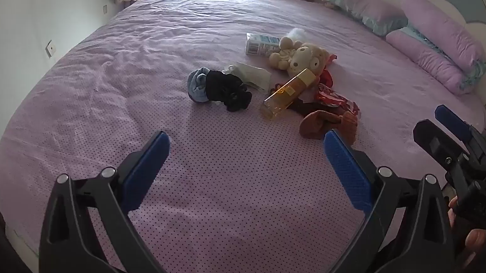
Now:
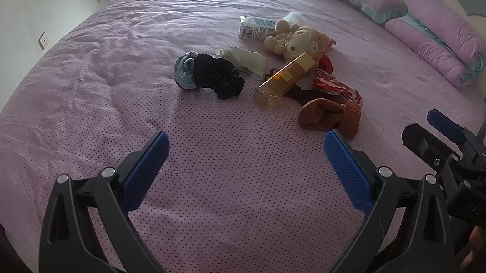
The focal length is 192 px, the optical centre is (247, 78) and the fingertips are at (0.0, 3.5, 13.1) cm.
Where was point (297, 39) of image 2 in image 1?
[299, 56]
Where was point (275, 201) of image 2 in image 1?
[279, 201]
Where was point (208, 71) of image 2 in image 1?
[218, 85]
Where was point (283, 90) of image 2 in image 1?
[286, 103]
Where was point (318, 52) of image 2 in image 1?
[319, 67]
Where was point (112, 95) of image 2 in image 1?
[128, 106]
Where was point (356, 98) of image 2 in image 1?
[354, 110]
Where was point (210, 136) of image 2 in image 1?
[221, 144]
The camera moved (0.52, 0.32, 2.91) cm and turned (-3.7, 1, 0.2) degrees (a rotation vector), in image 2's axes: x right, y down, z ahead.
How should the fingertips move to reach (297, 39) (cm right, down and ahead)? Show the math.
Same point in image 1: (299, 56)
Lens distortion: small
With the camera's turn undone = (299, 56) rotated by (3.7, -1, -0.2) degrees = (296, 43)
Disparity in y = 43 - 39 = 4 px, too small to triangulate
Estimated depth ≈ 34.6 cm
Right of the camera ≈ 9.4 cm
Down from the camera ≈ -7.3 cm
From the fingertips = (right, down, depth) - fingertips = (9.4, -7.3, 34.6) - (0.0, 3.5, 13.1) = (9.4, -10.8, 21.5) cm
Would closing now pinch that exact spot? no
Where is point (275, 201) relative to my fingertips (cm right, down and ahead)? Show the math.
Same point in image 1: (279, 201)
Lens distortion: too large to triangulate
Estimated depth ≈ 16.1 cm
Right of the camera ≈ 2.8 cm
Down from the camera ≈ 12.2 cm
From the fingertips = (right, down, depth) - fingertips = (2.8, 12.2, 16.1) - (0.0, 3.5, 13.1) = (2.8, 8.7, 3.0) cm
Would closing now pinch that exact spot? no
